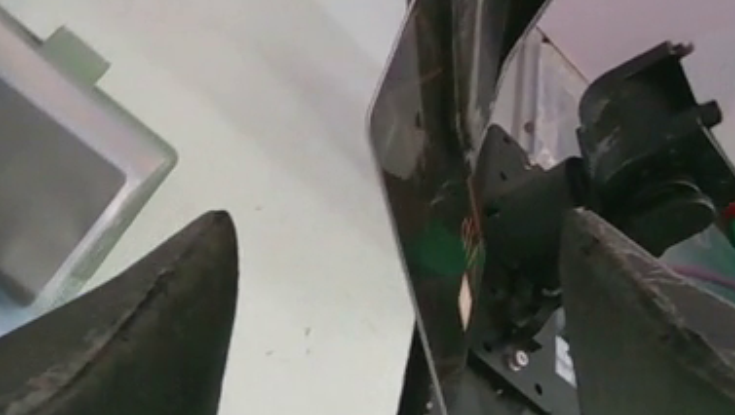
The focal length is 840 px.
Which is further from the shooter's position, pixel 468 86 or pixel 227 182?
pixel 227 182

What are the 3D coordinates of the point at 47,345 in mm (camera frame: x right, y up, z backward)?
(-33, -14, -90)

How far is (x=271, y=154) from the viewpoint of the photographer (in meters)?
0.399

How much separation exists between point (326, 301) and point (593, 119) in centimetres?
17.4

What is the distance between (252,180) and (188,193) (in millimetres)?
39

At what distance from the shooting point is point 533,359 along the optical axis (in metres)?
0.450

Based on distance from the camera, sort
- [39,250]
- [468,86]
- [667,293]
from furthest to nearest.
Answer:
[39,250] > [468,86] > [667,293]

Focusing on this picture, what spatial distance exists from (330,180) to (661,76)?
0.177 metres

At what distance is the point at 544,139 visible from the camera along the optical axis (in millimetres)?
625

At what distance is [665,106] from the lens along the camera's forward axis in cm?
40.8

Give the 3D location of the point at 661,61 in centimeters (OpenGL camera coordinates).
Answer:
(15.1, 7.5, -41.7)

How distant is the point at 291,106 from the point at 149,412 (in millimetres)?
337

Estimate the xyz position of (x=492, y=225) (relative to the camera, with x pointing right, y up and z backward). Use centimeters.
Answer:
(7.3, -0.9, -48.5)

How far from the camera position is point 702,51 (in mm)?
413

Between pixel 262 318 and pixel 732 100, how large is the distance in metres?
0.240

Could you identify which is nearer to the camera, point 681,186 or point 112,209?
point 112,209

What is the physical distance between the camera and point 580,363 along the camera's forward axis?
0.134 metres

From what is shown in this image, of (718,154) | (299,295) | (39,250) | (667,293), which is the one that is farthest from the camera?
(718,154)

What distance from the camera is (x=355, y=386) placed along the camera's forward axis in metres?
0.366

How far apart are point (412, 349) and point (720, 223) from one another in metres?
0.534

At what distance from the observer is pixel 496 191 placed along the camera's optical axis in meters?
0.511

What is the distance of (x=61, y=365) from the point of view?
0.277 ft

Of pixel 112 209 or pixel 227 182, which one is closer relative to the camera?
pixel 112 209
